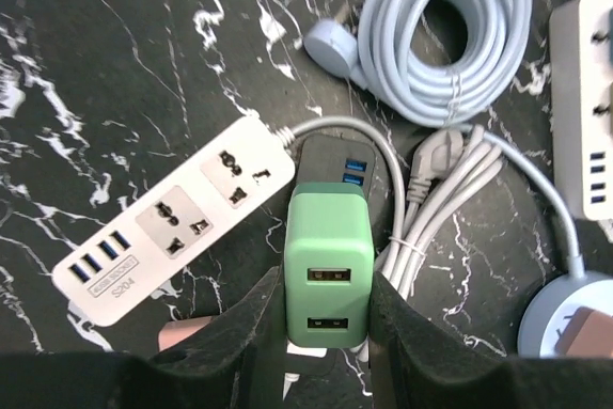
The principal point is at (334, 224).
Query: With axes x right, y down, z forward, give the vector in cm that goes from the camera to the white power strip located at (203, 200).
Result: (-8.0, -1.5, 25.5)
